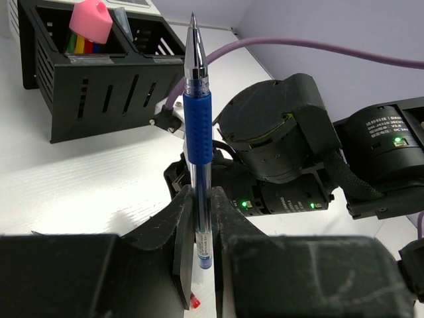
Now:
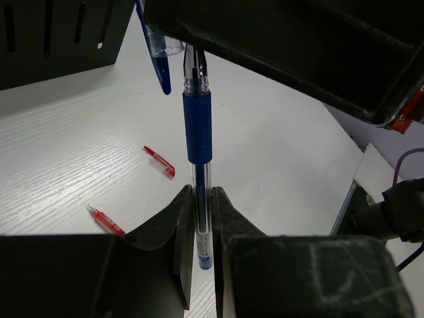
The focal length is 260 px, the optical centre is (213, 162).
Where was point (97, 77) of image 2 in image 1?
[153, 131]
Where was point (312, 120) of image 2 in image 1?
hidden
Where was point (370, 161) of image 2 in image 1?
[393, 223]
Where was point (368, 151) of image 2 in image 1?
hidden
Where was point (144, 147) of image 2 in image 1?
hidden
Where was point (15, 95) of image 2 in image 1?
[97, 140]
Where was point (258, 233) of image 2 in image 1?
on the gripper
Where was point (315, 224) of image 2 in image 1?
hidden
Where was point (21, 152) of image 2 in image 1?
[95, 180]
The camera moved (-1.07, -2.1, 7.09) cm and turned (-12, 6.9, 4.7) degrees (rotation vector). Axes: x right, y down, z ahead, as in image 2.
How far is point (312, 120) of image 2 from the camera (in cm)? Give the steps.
Same point in image 1: hidden, so can't triangulate
Estimated depth ≈ 57.0 cm
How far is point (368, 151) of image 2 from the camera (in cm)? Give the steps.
Same point in image 1: hidden, so can't triangulate
Estimated depth ≈ 63.6 cm
